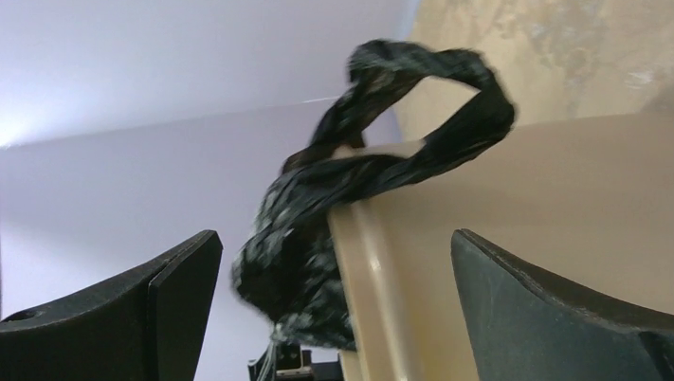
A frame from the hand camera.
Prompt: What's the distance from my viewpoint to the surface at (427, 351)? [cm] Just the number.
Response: 14.6

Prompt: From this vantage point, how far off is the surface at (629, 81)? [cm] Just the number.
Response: 30.5

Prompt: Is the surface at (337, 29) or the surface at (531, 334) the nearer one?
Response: surface at (531, 334)

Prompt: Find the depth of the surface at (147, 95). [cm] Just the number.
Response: 84.1

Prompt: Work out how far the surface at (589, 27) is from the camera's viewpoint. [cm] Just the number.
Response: 33.5

